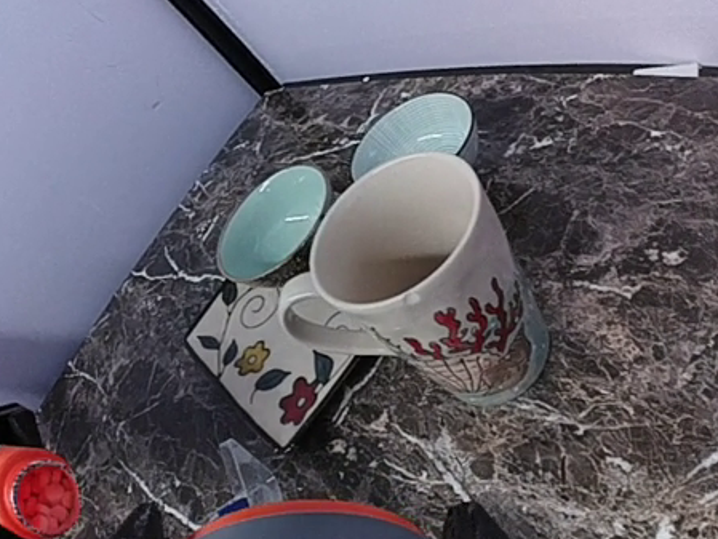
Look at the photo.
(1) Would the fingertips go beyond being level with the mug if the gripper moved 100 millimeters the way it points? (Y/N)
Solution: N
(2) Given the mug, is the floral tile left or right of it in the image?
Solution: left
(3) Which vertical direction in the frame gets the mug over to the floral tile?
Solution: down
